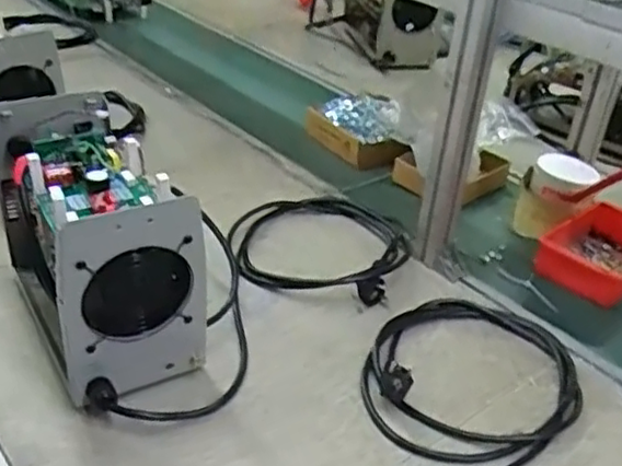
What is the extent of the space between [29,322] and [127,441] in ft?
0.847

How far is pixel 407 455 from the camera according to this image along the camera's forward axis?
2.431 ft

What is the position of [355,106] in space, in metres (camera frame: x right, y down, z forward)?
(0.083, -0.237, 1.356)

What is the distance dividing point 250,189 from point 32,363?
48.5 centimetres

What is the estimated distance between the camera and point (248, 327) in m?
0.895

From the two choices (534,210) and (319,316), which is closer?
(319,316)

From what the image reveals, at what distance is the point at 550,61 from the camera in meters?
1.529

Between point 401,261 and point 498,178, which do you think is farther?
point 498,178

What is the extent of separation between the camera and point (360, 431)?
76.9cm

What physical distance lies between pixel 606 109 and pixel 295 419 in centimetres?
73.5

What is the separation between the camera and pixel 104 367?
0.742 meters

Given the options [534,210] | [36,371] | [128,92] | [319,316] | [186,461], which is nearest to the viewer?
[186,461]

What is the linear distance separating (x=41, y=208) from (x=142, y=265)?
0.517 feet

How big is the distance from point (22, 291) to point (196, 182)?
1.136 ft

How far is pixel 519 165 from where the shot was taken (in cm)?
130.7

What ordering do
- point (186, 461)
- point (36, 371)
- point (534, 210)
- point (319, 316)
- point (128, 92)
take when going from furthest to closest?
point (128, 92), point (534, 210), point (319, 316), point (36, 371), point (186, 461)

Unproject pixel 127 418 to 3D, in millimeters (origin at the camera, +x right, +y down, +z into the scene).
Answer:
(-194, 197, 750)

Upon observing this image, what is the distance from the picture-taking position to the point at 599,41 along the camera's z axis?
2.523 feet

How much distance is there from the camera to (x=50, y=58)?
41.98 inches

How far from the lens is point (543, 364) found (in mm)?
859

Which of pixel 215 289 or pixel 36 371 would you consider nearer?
pixel 36 371

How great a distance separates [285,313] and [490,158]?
0.557 metres

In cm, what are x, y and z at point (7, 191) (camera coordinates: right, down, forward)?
(-38.4, -5.1, 91.0)
